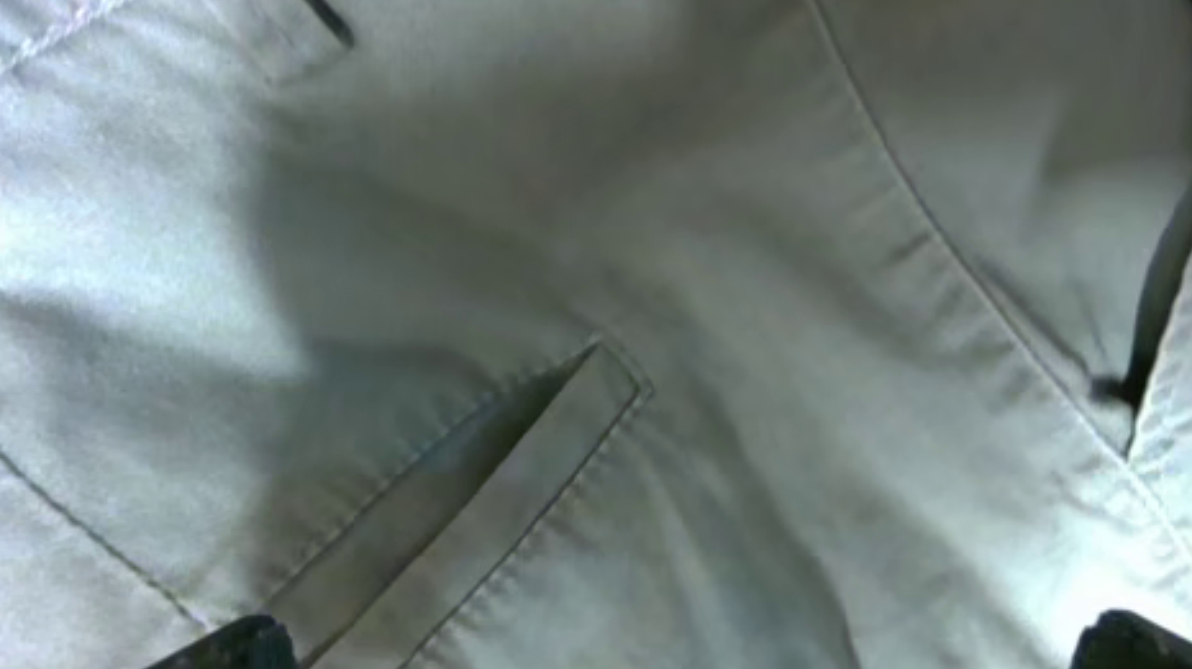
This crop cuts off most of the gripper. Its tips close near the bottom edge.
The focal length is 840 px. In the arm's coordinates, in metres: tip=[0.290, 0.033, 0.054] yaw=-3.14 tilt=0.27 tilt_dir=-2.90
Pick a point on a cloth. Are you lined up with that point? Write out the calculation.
Cloth: at (649, 301)
Going straight down, the gripper lands at: (589, 406)
Gap right in the picture ~ 0.012 m
Gap up in the picture ~ 0.020 m
Picture right, in the arm's axes = (cos(yaw), sin(yaw)) = (cos(-3.14), sin(-3.14)) = (-1.000, -0.002)
Picture up, in the arm's axes = (-sin(yaw), cos(yaw)) = (0.002, -1.000)
Move = gap right * picture right + gap up * picture up = 0.012 * (-1.000, -0.002) + 0.020 * (0.002, -1.000) = (-0.012, -0.020) m
Goal = tip + move = (0.290, 0.033) + (-0.012, -0.020) = (0.278, 0.013) m
Distance to move = sqrt((-0.012)**2 + (-0.020)**2) = 0.023 m
Lined up (within 0.02 m)? 0.023 >= 0.02, so no
